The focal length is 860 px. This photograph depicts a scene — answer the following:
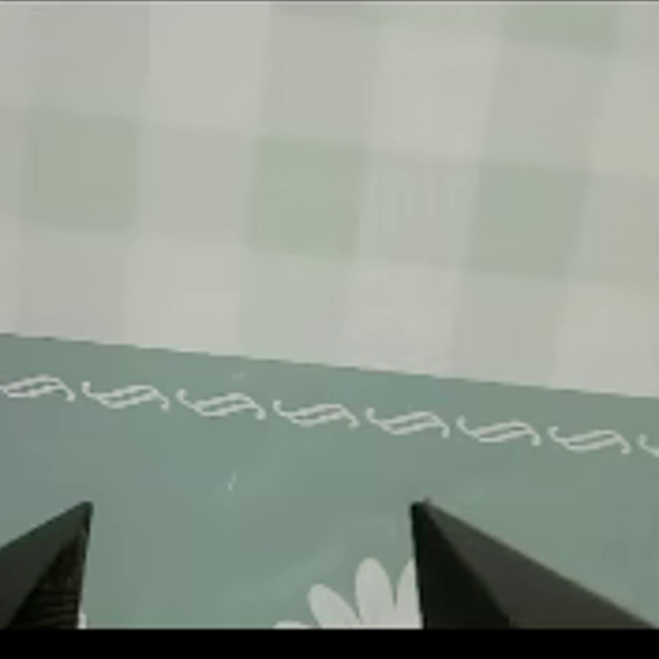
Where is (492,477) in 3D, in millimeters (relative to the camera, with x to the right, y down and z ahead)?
(61, 56, 330)

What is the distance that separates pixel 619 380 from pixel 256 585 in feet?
0.514

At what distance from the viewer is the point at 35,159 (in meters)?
0.290

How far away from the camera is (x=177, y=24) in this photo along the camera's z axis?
0.949 ft

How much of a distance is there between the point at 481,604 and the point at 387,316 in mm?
167

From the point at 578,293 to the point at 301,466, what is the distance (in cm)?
11.9

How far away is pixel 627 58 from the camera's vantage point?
31.1cm

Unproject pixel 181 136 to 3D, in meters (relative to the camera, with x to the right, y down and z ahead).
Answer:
(-0.051, -0.067, 0.295)

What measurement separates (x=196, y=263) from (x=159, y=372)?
4.2cm

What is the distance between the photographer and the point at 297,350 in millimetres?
313

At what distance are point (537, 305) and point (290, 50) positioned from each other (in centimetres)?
12.6

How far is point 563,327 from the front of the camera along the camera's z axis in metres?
0.324

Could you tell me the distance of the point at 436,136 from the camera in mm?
307

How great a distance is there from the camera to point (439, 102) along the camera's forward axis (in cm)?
30.5

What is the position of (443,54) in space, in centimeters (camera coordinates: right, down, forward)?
(3.8, -9.4, 30.3)

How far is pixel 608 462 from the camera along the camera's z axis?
0.334 meters

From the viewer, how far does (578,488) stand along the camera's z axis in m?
0.335

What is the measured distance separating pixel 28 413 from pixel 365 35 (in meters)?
0.178
